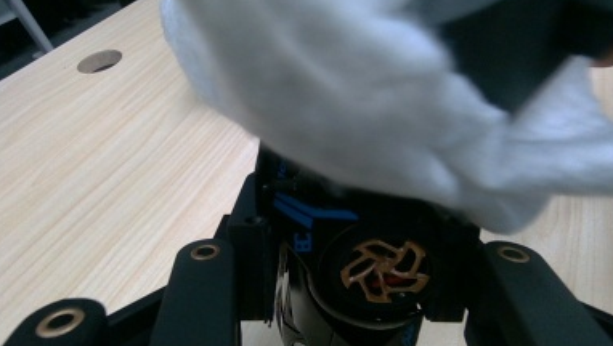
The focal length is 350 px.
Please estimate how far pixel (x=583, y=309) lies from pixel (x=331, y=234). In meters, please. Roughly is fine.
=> about 0.04 m
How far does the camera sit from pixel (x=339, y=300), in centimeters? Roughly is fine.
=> about 8 cm
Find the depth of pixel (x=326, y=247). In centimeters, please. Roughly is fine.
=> about 7 cm
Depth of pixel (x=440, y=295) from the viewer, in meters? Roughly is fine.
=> about 0.08 m
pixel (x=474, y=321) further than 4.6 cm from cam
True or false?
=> true
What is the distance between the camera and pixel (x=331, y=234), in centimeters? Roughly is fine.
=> about 7 cm
